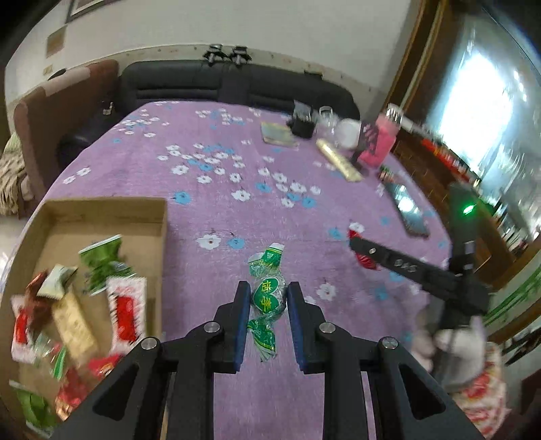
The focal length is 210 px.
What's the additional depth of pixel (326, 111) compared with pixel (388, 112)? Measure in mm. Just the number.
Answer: 891
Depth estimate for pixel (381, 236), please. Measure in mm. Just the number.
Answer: 326
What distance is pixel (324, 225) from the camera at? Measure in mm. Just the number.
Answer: 307
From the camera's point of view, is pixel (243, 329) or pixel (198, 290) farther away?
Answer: pixel (198, 290)
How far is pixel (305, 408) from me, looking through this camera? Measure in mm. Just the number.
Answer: 141
